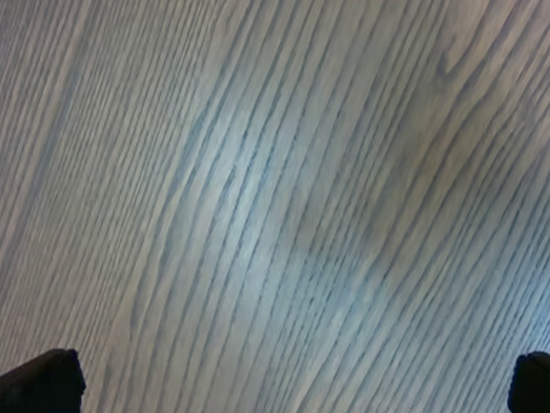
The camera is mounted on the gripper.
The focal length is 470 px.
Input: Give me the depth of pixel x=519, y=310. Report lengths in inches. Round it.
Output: Its depth is about 10 inches.
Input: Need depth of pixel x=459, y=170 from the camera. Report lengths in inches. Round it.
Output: Roughly 10 inches from the viewpoint.
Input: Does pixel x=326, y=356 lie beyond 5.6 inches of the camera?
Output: Yes
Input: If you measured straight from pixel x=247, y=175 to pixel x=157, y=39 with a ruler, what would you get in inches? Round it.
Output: approx 4 inches
